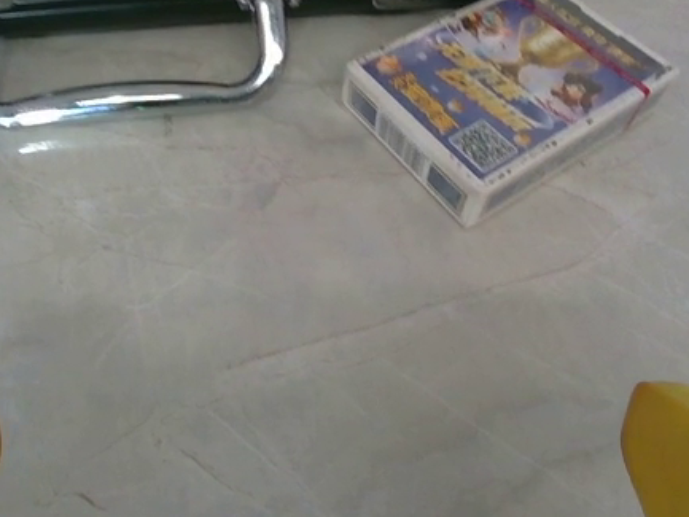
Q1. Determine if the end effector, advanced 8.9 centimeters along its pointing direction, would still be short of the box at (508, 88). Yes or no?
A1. yes

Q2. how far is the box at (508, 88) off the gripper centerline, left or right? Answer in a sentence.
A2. The side-to-side move that centers the gripper on the box at (508, 88) is 6.1 centimeters right.

